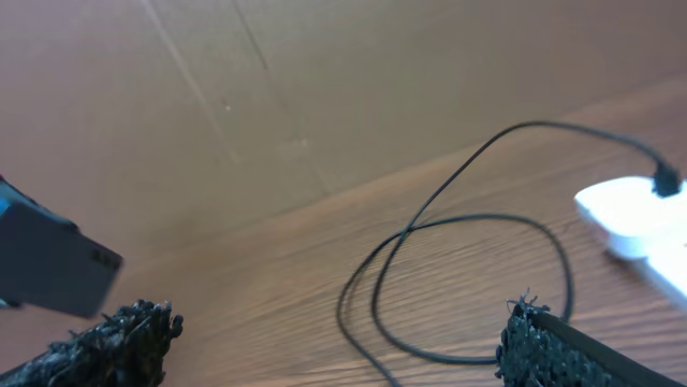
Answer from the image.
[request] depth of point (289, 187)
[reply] 67.7cm
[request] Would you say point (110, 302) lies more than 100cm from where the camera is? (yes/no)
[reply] No
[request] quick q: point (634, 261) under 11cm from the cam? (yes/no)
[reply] No
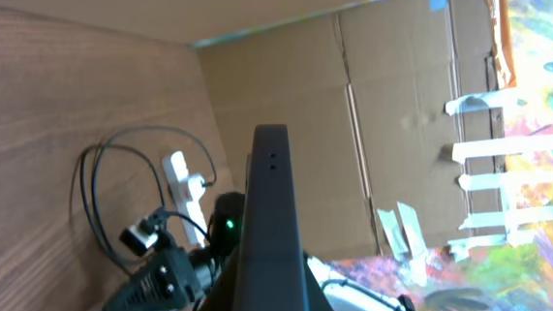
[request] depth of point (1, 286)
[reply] 31.0cm
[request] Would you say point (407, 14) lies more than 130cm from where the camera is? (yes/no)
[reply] No
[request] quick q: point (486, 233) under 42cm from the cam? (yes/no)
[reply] No
